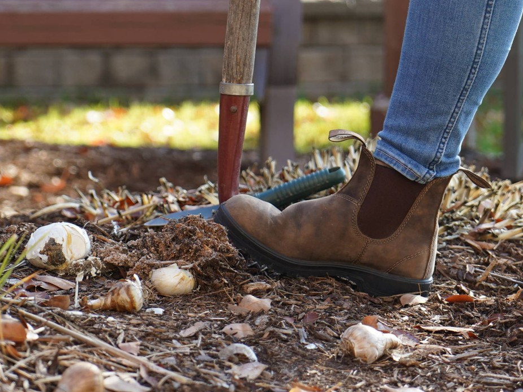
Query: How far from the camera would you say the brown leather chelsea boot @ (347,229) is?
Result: 1908 millimeters.
